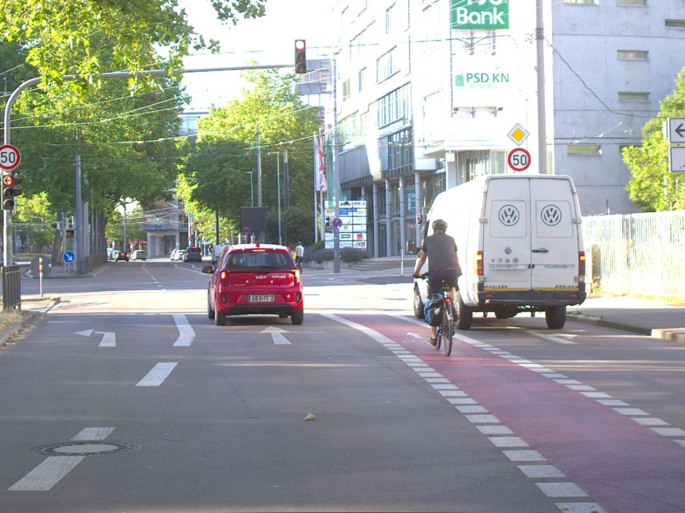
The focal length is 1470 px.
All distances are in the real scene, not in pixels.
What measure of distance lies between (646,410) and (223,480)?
5220mm

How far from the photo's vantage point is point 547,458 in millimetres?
10185

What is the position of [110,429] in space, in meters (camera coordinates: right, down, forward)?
(-1.88, 1.39, 11.88)

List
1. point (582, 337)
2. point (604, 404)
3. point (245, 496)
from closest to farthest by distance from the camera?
point (245, 496) → point (604, 404) → point (582, 337)

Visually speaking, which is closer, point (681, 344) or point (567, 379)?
point (567, 379)

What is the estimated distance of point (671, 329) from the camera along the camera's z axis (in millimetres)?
23449

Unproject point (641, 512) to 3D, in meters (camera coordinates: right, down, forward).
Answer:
(1.66, 1.42, 8.16)

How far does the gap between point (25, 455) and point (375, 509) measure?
3.16m

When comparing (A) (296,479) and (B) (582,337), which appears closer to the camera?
(A) (296,479)

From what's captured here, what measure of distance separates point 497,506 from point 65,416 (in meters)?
5.40

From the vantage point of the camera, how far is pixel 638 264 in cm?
3581

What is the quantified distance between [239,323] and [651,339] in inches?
306

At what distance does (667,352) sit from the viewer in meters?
20.0

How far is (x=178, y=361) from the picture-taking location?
1844cm

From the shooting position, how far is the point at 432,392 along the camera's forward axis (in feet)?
47.3

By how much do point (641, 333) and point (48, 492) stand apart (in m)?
16.6

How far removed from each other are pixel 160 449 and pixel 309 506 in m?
2.41

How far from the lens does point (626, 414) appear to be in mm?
12691

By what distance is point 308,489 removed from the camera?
8905 millimetres

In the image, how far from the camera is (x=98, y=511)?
27.0 ft

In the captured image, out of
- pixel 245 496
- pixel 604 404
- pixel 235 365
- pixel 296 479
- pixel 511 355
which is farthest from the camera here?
pixel 511 355

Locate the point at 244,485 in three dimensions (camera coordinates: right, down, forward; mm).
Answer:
(-604, 1405, 9055)

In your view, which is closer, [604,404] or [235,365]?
[604,404]
